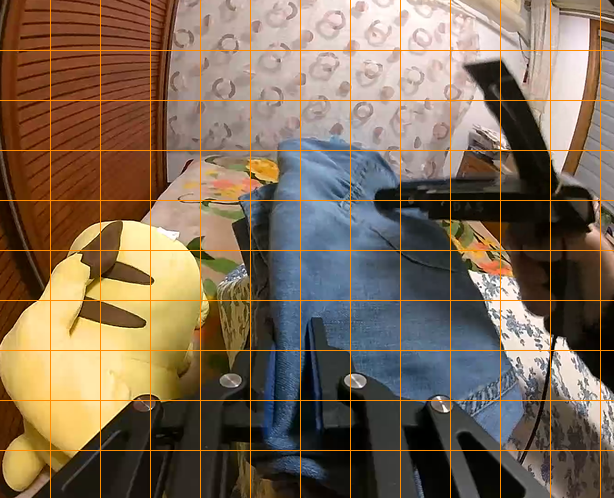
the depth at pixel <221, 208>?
782 mm

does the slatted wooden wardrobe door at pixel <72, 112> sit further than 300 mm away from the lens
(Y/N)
Y

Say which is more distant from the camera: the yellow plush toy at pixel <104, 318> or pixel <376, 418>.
the yellow plush toy at pixel <104, 318>

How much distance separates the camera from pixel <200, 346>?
377 mm

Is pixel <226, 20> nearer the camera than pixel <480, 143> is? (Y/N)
Y

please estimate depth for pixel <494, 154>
1645 mm

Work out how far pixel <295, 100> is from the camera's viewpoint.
1642 mm

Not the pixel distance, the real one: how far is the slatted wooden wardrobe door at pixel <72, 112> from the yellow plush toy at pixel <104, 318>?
440 mm

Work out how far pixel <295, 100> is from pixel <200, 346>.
1678 mm

